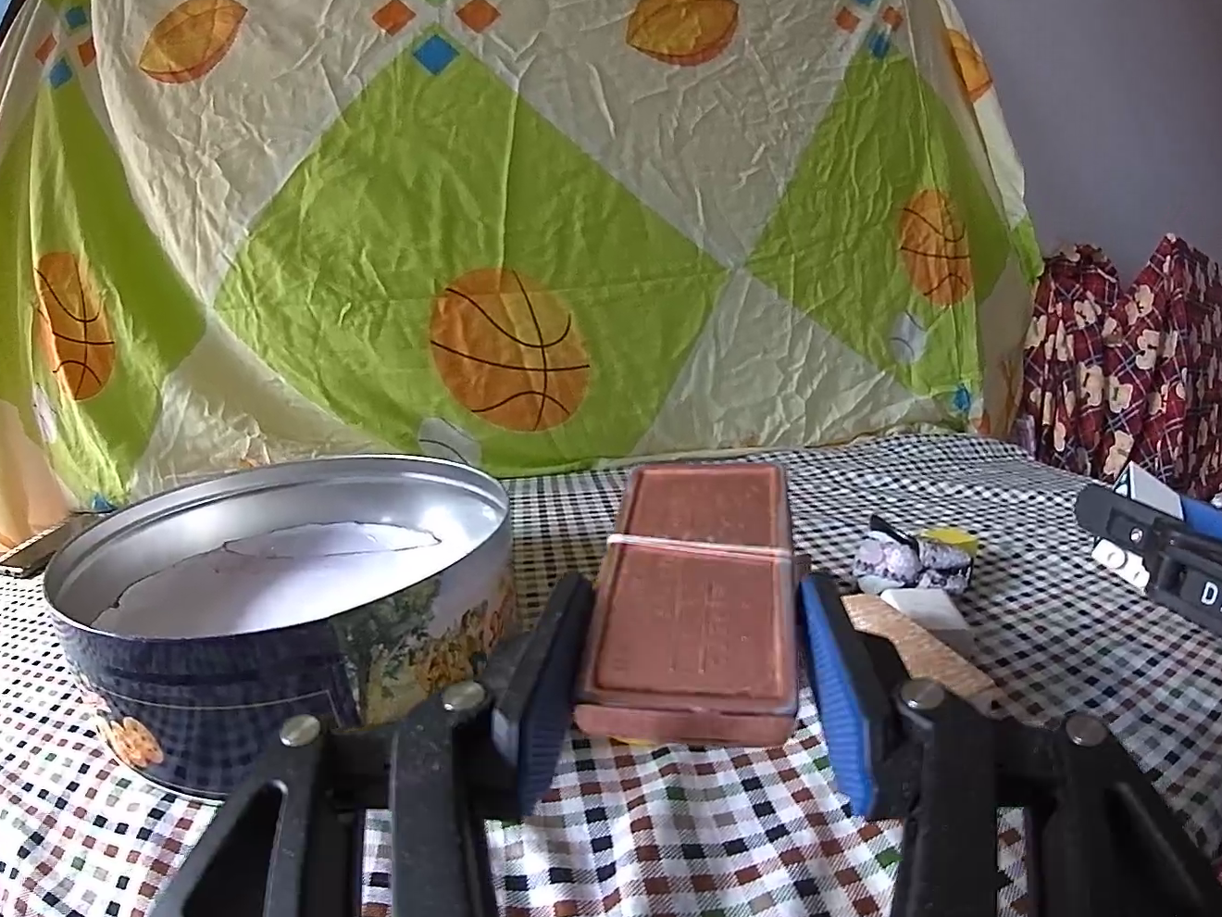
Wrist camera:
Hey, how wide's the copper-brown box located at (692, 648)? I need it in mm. Approximately 41 mm.
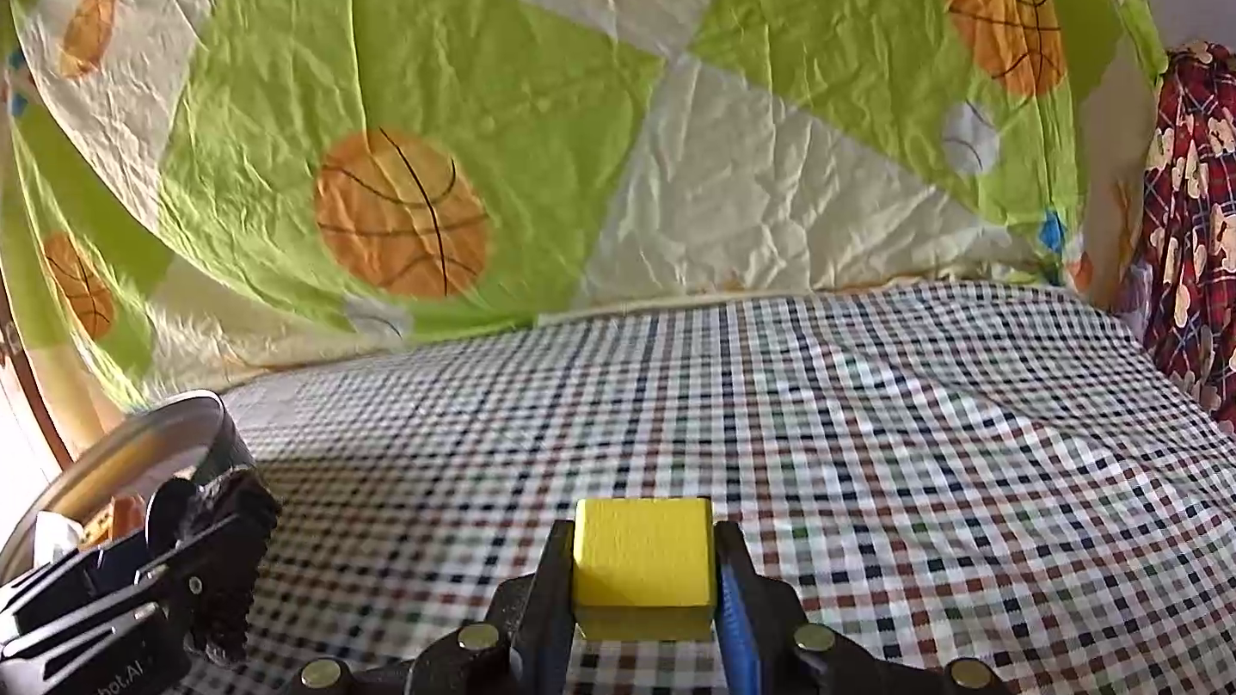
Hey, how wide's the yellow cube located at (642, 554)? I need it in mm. Approximately 28 mm.
